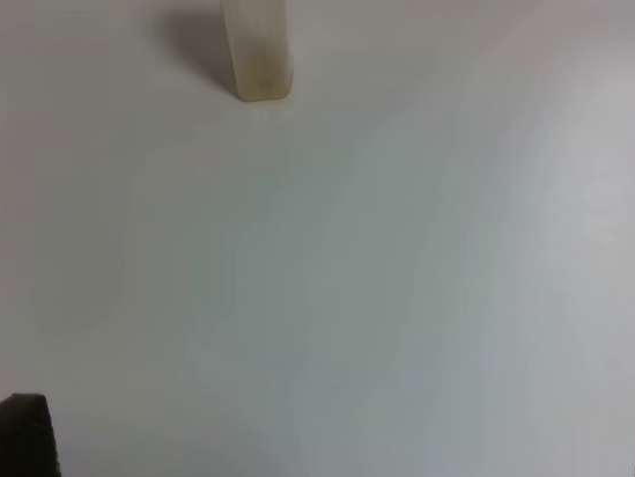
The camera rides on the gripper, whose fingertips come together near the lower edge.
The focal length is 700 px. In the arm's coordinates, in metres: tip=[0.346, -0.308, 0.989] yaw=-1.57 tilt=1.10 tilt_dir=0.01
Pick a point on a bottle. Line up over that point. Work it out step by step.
Bottle: pixel (258, 52)
Going straight down, the gripper lands: below the image
Error right in the image ≈ -0.039 m
Error up in the image ≈ 0.324 m
Image right, in the arm's axes = (cos(yaw), sin(yaw)) = (cos(-1.57), sin(-1.57)) = (0.001, -1.000)
Image up, in the arm's axes = (-sin(yaw), cos(yaw)) = (1.000, 0.001)
Move = error right × image right + error up × image up = -0.039 × (0.001, -1.000) + 0.324 × (1.000, 0.001) = (0.324, 0.039) m
Target = tip + move = (0.346, -0.308) + (0.324, 0.039) = (0.670, -0.269) m
Length of the move = √(0.324² + 0.039²) = 0.326 m
Lined up already (within 0.02 m)? 0.326 ≥ 0.02, so no
